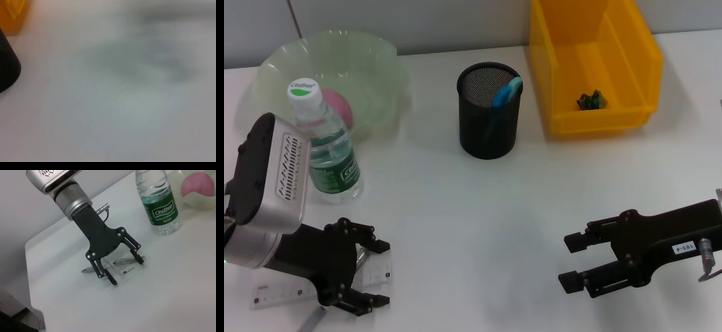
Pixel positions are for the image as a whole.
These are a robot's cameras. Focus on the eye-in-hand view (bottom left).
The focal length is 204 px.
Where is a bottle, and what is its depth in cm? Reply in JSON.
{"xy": [161, 204], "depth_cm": 38.4}
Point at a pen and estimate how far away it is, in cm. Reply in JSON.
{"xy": [126, 260], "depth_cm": 42.1}
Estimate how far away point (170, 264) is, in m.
0.365
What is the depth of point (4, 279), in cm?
84.0
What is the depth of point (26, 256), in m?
0.685
